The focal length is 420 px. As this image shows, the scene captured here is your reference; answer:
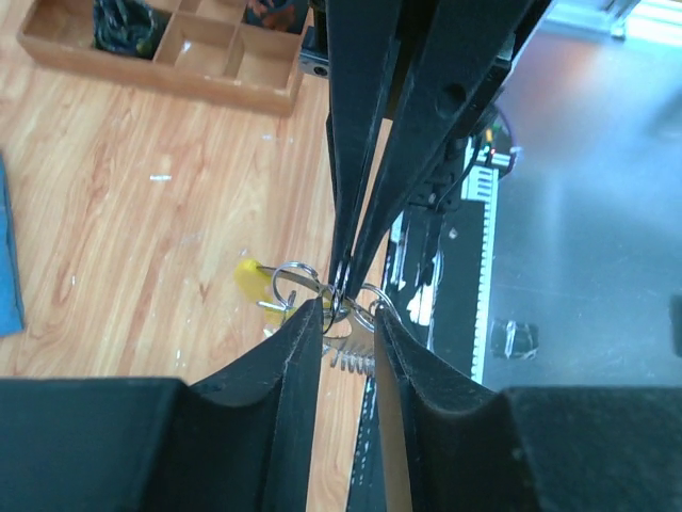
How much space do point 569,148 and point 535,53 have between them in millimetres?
163

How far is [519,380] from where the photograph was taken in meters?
0.481

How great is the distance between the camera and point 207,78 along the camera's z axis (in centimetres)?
51.2

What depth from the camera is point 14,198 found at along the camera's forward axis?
49.9 centimetres

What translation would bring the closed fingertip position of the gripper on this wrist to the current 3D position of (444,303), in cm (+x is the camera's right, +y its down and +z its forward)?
(11.8, 3.4, 35.2)

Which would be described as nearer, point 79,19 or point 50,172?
point 50,172

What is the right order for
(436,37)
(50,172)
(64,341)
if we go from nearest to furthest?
(436,37) → (64,341) → (50,172)

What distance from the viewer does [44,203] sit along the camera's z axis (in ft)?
1.641

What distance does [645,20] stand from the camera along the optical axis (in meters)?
0.654

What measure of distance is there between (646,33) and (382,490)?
83.6 centimetres

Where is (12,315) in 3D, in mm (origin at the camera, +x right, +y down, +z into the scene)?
(-366, 60, 448)

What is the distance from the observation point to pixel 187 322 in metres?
0.473

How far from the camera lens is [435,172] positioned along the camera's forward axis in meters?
0.532

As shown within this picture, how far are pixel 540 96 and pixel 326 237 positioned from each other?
1.253 feet

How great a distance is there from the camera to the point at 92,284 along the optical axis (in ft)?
1.566

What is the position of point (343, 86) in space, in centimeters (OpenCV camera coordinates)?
(-0.1, -5.0, 12.0)

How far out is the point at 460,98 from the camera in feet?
0.383

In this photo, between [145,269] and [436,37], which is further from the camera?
[145,269]

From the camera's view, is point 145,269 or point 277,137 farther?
point 277,137

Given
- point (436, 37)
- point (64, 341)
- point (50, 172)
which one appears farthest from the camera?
point (50, 172)

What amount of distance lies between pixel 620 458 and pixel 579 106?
0.694m

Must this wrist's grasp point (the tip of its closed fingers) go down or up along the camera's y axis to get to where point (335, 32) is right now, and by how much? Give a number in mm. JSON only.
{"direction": "up", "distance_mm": 79}

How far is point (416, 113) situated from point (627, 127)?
629 mm

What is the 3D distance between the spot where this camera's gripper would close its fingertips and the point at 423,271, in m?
0.374

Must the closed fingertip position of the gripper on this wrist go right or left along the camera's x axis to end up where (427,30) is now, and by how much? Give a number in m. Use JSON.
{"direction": "right", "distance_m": 0.022}

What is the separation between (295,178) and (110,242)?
0.236 metres

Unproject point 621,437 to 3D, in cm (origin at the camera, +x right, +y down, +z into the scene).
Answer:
(2.1, 1.4, 3.2)
